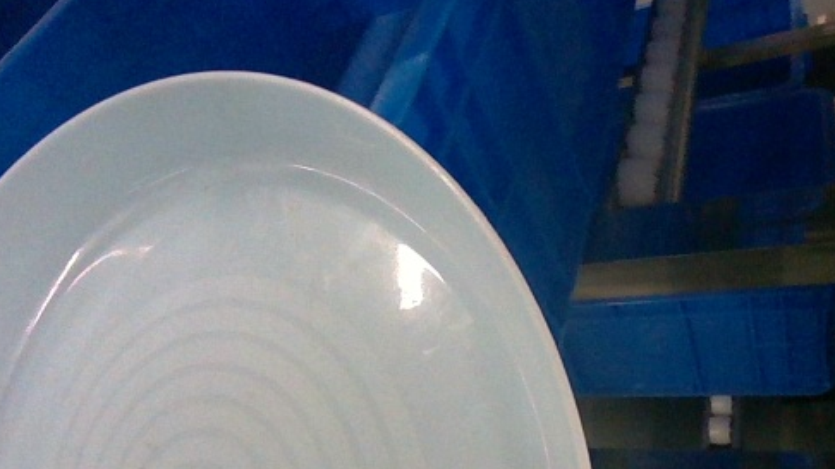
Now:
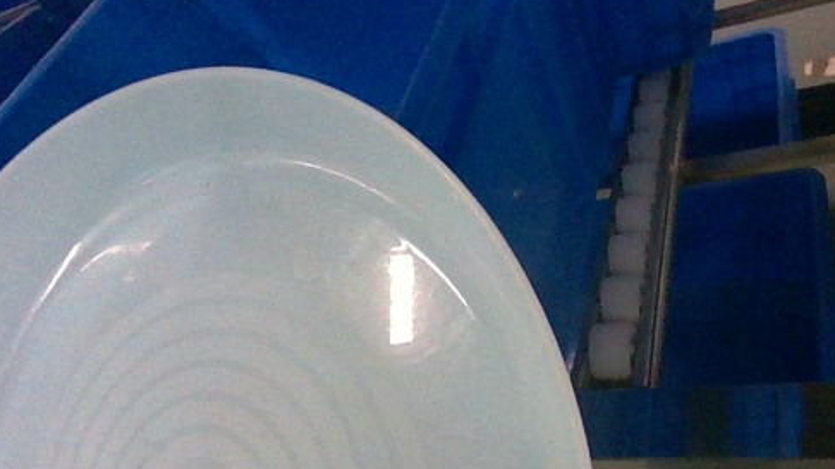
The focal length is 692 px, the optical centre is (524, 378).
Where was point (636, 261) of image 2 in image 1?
[659, 114]
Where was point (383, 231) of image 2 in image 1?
moved
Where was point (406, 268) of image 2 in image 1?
moved
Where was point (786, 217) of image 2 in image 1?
[796, 138]
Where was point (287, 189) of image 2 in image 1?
moved
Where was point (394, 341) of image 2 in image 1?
moved
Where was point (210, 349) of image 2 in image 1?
moved
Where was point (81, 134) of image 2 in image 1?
moved
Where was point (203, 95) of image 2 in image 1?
moved
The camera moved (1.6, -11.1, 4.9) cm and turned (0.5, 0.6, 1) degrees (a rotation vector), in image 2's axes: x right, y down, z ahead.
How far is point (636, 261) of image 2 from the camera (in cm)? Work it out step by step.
Match in image 1: (659, 114)
Lens distortion: small
With the camera's turn undone = (659, 114) rotated by (-0.5, -0.6, -1) degrees = (647, 119)
Shift in y = 119 - 261 = -142 px
Pixels from centre = 119 - 378 = -259 px
Depth = (focal length * move down - pixels from centre * move ahead) / shift = (692 * (-11.1) - (-259) * 4.9) / (-142) = (-7681.2 - (-1269.1)) / (-142) = -6412.1 / (-142) = 45.2 cm
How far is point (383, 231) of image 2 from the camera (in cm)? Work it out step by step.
Match in image 1: it moved, so can't triangulate
Depth ≈ 12.3 cm
